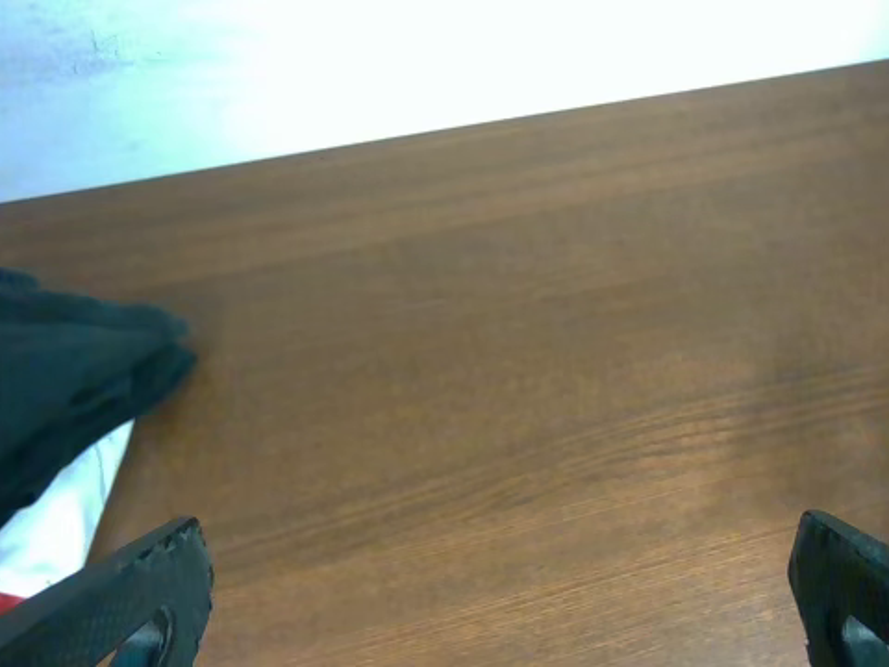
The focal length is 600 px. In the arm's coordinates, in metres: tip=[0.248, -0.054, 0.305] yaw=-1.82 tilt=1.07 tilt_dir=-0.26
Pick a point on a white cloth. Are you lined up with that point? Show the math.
White cloth: pixel (36, 549)
Going straight down, the gripper lands: below the image
Error right in the image ≈ -0.282 m
Error up in the image ≈ 0.074 m
Image right, in the arm's axes = (cos(yaw), sin(yaw)) = (cos(-1.82), sin(-1.82)) = (-0.247, -0.969)
Image up, in the arm's axes = (-sin(yaw), cos(yaw)) = (0.969, -0.247)
Move = error right × image right + error up × image up = -0.282 × (-0.247, -0.969) + 0.074 × (0.969, -0.247) = (0.141, 0.255) m
Target = tip + move = (0.248, -0.054) + (0.141, 0.255) = (0.389, 0.201) m
Distance to move = √(0.141² + 0.255²) = 0.291 m
Lined up (within 0.02 m)? 0.291 ≥ 0.02, so no
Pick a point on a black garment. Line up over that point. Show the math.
Black garment: pixel (41, 364)
Going straight down, the gripper lands: below the image
Error right in the image ≈ -0.284 m
Error up in the image ≈ 0.169 m
Image right, in the arm's axes = (cos(yaw), sin(yaw)) = (cos(-1.82), sin(-1.82)) = (-0.247, -0.969)
Image up, in the arm's axes = (-sin(yaw), cos(yaw)) = (0.969, -0.247)
Move = error right × image right + error up × image up = -0.284 × (-0.247, -0.969) + 0.169 × (0.969, -0.247) = (0.234, 0.233) m
Target = tip + move = (0.248, -0.054) + (0.234, 0.233) = (0.482, 0.179) m
Distance to move = √(0.234² + 0.233²) = 0.330 m
Lined up before moving (within 0.02 m)? 0.330 ≥ 0.02, so no
